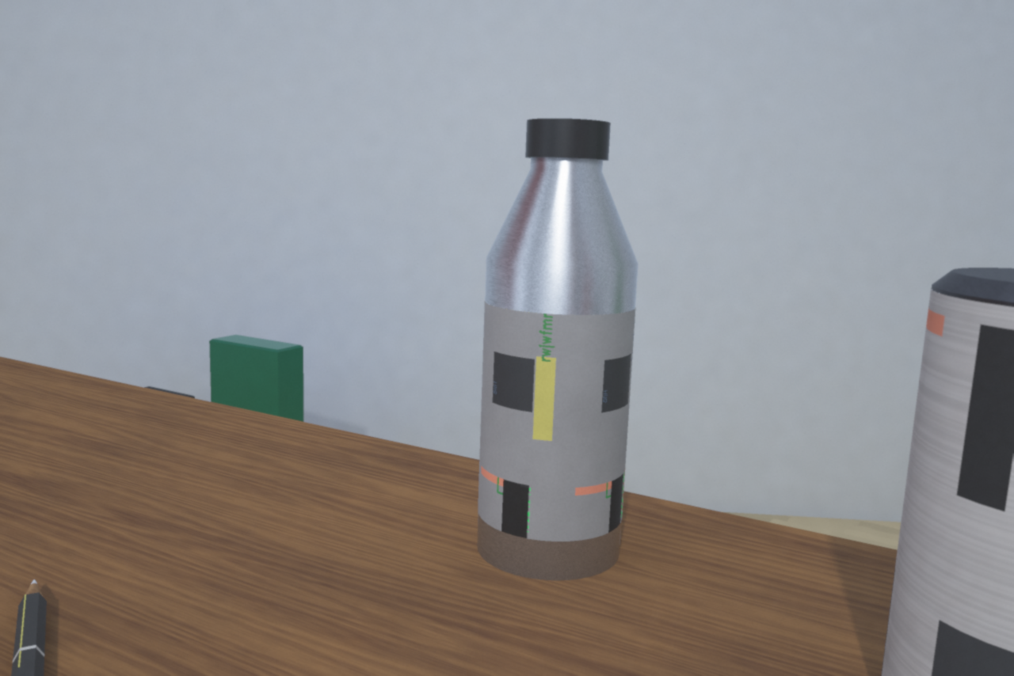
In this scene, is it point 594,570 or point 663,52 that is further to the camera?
point 663,52

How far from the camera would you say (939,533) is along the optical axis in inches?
7.93

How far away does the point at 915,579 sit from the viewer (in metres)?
0.210

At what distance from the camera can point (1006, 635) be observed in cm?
18.9

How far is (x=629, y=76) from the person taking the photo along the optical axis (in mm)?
2650

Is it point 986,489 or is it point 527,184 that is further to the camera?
point 527,184

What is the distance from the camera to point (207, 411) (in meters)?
0.500

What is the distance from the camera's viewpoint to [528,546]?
0.300m

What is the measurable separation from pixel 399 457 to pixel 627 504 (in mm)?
123

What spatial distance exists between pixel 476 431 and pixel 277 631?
8.654ft

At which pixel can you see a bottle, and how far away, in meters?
(557, 364), 0.286 meters

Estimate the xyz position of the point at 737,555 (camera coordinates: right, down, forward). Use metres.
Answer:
(0.090, 0.085, 0.327)

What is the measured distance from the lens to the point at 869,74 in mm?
2606

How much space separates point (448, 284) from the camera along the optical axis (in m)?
2.802

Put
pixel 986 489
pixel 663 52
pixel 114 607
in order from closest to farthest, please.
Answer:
pixel 986 489, pixel 114 607, pixel 663 52

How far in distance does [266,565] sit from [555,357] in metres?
0.130

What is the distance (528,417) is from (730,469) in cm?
270.6

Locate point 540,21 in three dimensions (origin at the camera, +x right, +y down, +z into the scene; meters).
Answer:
(0.106, -0.999, 2.637)
